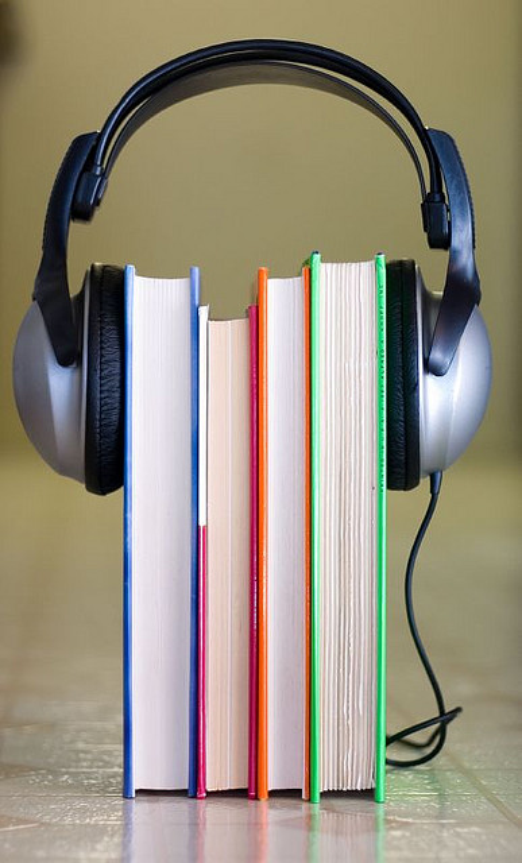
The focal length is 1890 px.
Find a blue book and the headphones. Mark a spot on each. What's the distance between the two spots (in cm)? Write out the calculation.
Blue book: at (159, 534), depth ≈ 78.0 cm
Headphones: at (95, 314), depth ≈ 76.6 cm
Offset across the image ≈ 9.3 cm
Depth offset = 78.0 - 76.6 = 1.4 cm
Distance = sqrt(offset across the image^2 + depth offset^2) = sqrt(9.3^2 + 1.4^2) = 9.4 cm
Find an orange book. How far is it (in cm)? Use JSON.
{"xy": [262, 550], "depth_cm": 77.8}
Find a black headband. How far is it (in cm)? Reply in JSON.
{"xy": [216, 76], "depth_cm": 82.2}
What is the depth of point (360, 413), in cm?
77.7
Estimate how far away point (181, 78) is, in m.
0.815
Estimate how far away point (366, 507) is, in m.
0.776
